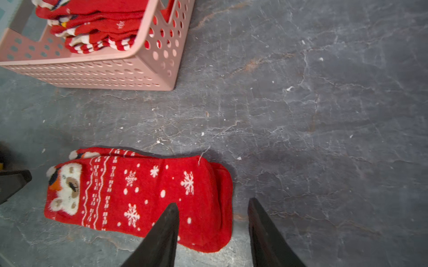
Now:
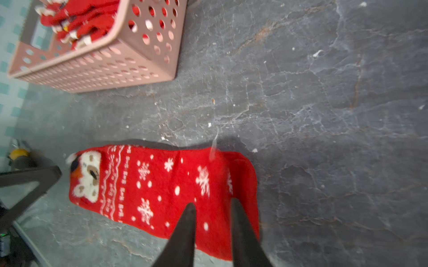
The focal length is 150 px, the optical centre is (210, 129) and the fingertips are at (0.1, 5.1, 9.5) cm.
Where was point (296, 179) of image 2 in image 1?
[269, 182]
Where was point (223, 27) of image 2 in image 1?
[219, 53]
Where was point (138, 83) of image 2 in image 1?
[136, 89]
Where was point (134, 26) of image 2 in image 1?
[148, 45]
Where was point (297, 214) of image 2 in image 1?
[268, 210]
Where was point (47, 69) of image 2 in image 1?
[46, 65]
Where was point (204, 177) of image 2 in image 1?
[189, 180]
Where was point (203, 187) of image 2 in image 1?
[188, 188]
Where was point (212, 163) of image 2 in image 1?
[198, 168]
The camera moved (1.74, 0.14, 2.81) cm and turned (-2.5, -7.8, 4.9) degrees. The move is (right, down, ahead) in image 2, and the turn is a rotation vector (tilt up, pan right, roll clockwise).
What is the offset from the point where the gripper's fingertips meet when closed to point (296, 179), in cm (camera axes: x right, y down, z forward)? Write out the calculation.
Same point in image 1: (269, 182)
Lens distortion: small
Corrected for the turn = (269, 182) rotated by (2.5, 7.8, -4.9) degrees = (297, 172)
Disparity in y = 172 − 179 = -7 px, too small to triangulate
Depth by eye ≈ 12.1 cm
Right of the camera ≈ 7.0 cm
Down from the camera ≈ 3.8 cm
Offset = (right, down, depth) − fingertips = (7.0, 3.8, 12.1) − (0.1, 5.1, 9.5) = (6.9, -1.3, 2.6) cm
Between the fingers? no
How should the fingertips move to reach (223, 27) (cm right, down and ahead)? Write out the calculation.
Same point in image 1: (219, 53)
Lens distortion: small
Corrected for the turn = (219, 53) rotated by (2.5, 7.8, -4.9) degrees = (233, 42)
Disparity in y = 42 − 27 = 15 px
Pixels from centre = 42 − 129 = -87 px
Depth = (focal length × move down − pixels from centre × move ahead) / disparity = (150 × 0.14 − (-87) × 2.81) / 15 = (21 − (-244.47)) / 15 = 265.47 / 15 = 17.7 cm
Right of the camera ≈ 1.5 cm
Down from the camera ≈ -11.3 cm
Offset = (right, down, depth) − fingertips = (1.5, -11.3, 17.7) − (0.1, 5.1, 9.5) = (1.4, -16.4, 8.2) cm
Between the fingers? no
